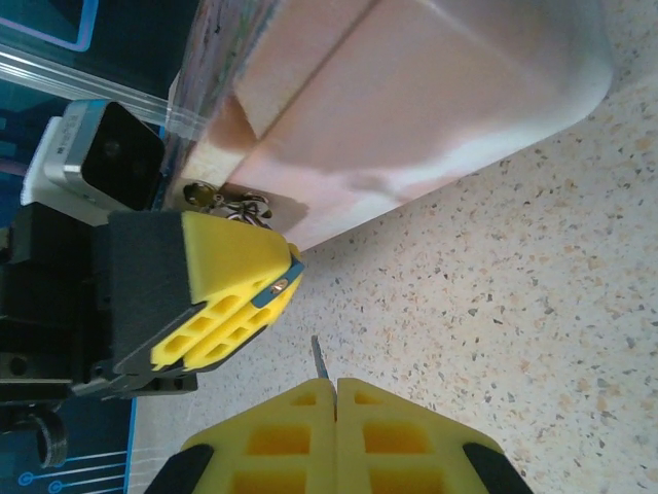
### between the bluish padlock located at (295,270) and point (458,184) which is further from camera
Point (458,184).

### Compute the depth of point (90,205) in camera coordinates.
174 mm.

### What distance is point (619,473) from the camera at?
121 mm.

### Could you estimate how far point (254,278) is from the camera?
138 mm.

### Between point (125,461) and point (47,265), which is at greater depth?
Point (125,461).

